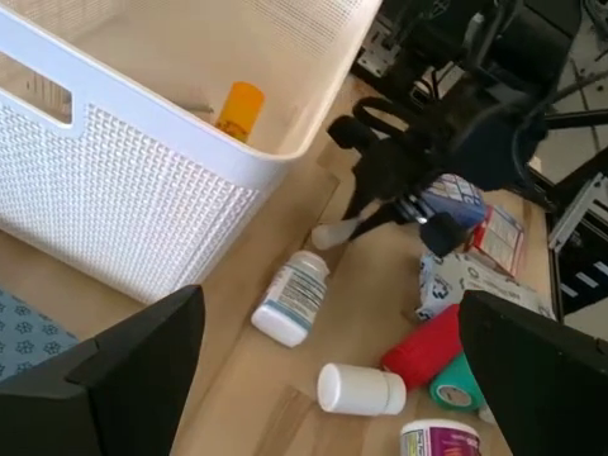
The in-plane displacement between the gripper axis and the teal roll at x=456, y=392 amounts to 140 millimetres right and 215 millimetres down.
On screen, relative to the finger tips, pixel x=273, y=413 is lower.
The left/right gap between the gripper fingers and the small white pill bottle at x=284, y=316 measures 20 millimetres left.
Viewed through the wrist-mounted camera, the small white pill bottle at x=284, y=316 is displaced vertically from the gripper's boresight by 122 millimetres down.
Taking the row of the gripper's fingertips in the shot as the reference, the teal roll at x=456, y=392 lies below it.
